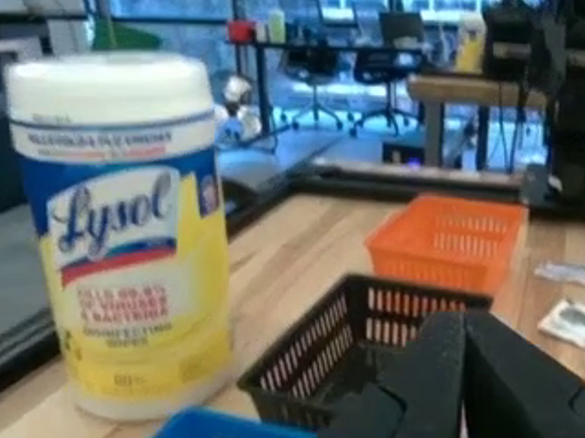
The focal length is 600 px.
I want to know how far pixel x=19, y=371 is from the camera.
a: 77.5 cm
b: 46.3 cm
b
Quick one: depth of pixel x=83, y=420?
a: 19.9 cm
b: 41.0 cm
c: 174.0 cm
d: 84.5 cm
b
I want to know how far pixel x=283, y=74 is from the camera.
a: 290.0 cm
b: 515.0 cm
b
